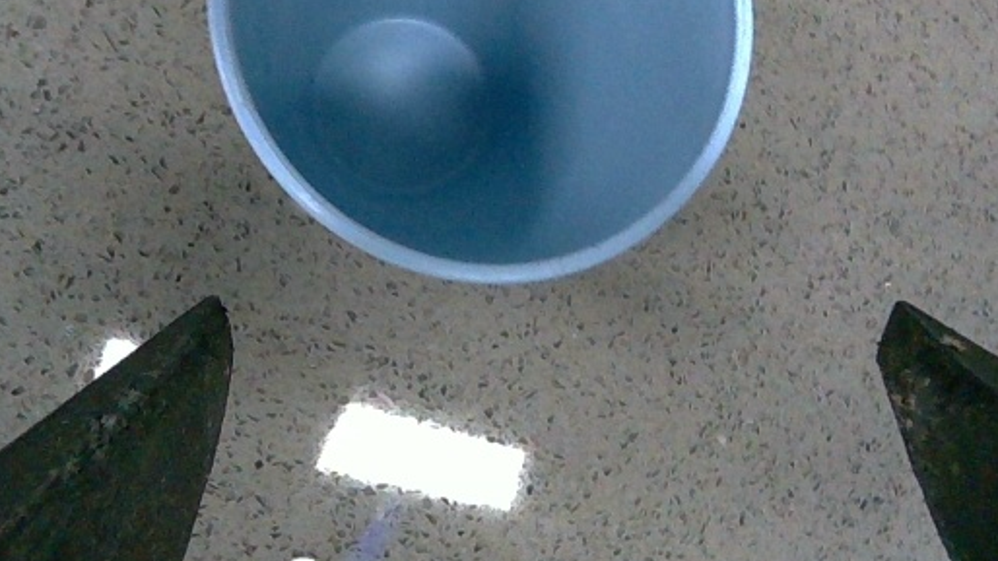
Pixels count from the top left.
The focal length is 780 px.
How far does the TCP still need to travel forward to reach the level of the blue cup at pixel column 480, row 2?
10.9 cm
